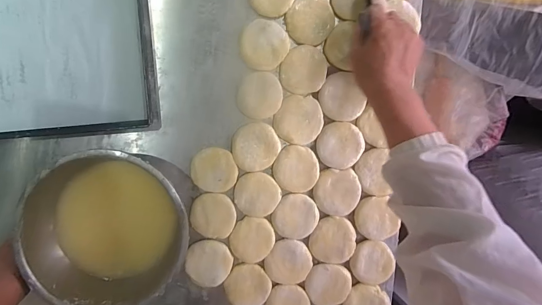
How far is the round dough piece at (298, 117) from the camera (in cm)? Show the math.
Endpoints: (272, 121), (324, 120)
Real size ≈ 9.1 cm
Size in the image = √((324 − 272)² + (121 − 120)²) = 52 px
Focal length ≈ 320 px
Distance from the camera = focal length × real size ÷ size in the image = 320 × 9.1 ÷ 52 = 56.0 cm
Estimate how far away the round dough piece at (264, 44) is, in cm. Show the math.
Endpoints: (262, 18), (263, 71)
Real size ≈ 9.3 cm
Size in the image = √((263 − 262)² + (71 − 18)²) = 53 px
Distance from the camera = focal length × real size ÷ size in the image = 320 × 9.3 ÷ 53 = 56.2 cm
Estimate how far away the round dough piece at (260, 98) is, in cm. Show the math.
Endpoints: (259, 71), (259, 119)
Real size ≈ 8.5 cm
Size in the image = 119 − 71 = 48 px
Distance from the camera = focal length × real size ÷ size in the image = 320 × 8.5 ÷ 48 = 56.7 cm
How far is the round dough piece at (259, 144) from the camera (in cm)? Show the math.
Endpoints: (231, 147), (281, 147)
Real size ≈ 8.9 cm
Size in the image = 281 − 231 = 50 px
Distance from the camera = focal length × real size ÷ size in the image = 320 × 8.9 ÷ 50 = 57.0 cm
